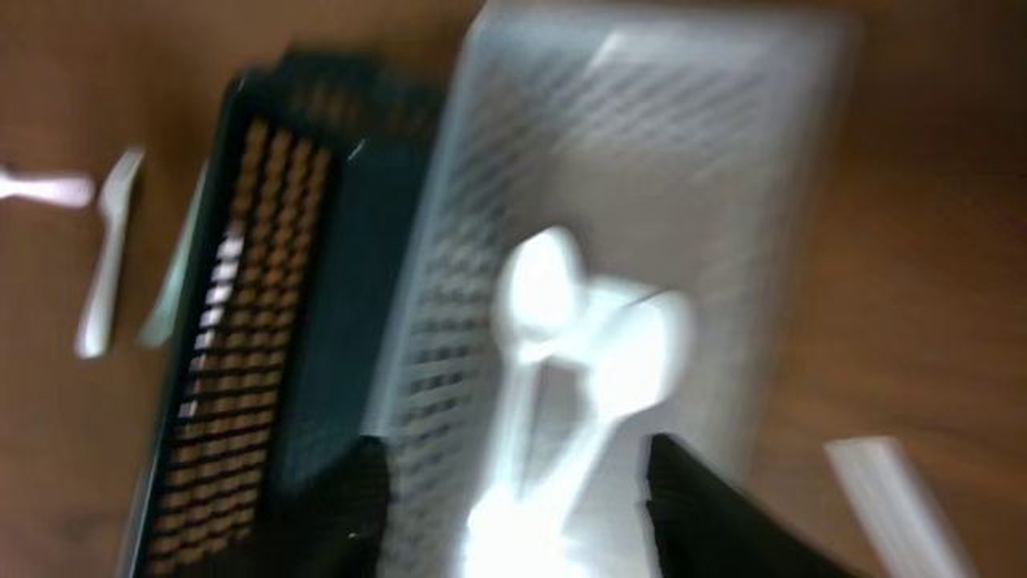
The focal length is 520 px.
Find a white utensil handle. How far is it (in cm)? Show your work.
Location: (93, 326)
Opposite edges: (89, 357), (112, 222)
Apparent span = sqrt((112 - 89)^2 + (357 - 222)^2) = 137 px
Physical span ≈ 10.4 cm
Depth = focal length * physical span / apparent span = 520 * 10.4 / 137 = 39.5 cm
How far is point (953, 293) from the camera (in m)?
0.22
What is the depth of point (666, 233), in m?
0.26
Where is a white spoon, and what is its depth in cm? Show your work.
Location: (644, 350)
Opposite edges: (554, 533), (669, 293)
Apparent span = sqrt((669 - 554)^2 + (533 - 293)^2) = 266 px
Physical span ≈ 13.6 cm
Depth = focal length * physical span / apparent span = 520 * 13.6 / 266 = 26.6 cm
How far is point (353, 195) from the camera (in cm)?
31.1
